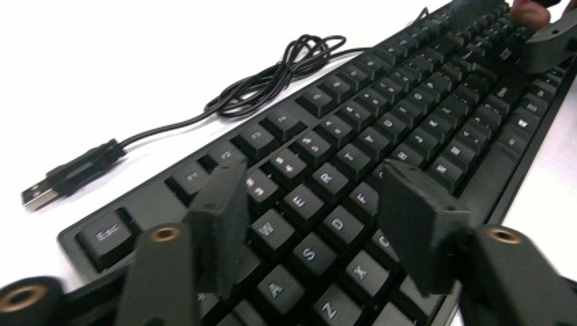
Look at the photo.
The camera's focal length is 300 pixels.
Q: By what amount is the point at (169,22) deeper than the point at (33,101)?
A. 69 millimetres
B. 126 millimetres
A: A
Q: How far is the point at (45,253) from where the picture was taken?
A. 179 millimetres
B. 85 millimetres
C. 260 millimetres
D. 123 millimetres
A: D
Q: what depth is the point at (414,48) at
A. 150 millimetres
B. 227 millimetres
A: B
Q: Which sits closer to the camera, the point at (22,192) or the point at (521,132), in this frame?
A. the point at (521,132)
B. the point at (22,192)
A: B
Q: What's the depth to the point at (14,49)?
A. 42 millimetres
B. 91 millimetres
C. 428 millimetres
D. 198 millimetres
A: D
